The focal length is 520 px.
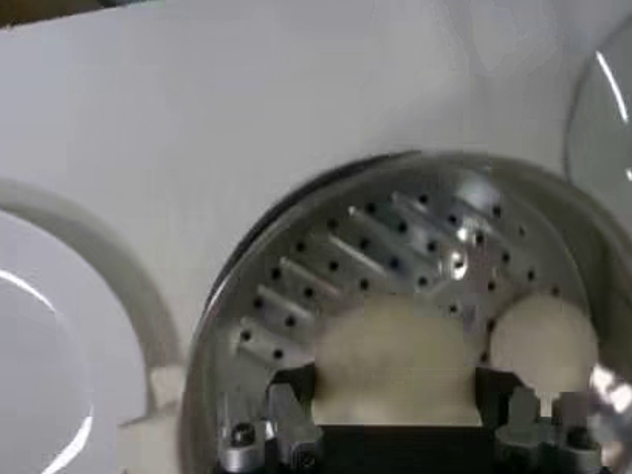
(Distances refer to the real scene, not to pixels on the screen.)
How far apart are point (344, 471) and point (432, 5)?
0.447m

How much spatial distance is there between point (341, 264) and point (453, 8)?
29.5 cm

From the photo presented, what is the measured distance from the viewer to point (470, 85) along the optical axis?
48.7 centimetres

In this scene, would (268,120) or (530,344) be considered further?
(268,120)

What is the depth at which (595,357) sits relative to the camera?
32.5cm

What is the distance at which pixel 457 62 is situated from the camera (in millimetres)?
483

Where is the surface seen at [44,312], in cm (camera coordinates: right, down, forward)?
(-22.9, 6.4, 45.6)

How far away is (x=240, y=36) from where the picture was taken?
461 millimetres

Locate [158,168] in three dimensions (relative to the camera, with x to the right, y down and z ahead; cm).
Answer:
(-13.5, -5.9, 46.4)

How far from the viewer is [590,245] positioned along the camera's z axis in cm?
32.0

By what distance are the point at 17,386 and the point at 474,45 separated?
20.20 inches

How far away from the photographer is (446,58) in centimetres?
48.2

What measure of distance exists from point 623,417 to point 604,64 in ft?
1.166

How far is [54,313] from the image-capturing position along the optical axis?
45.7 centimetres

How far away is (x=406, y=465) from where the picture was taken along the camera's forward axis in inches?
5.63

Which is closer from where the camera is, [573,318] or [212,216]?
[573,318]

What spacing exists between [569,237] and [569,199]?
7.4 centimetres

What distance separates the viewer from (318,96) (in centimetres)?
47.3

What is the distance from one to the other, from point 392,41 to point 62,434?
46.2 cm

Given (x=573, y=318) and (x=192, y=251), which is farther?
(x=192, y=251)

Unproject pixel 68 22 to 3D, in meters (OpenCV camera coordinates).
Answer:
(-0.198, -0.173, 0.445)
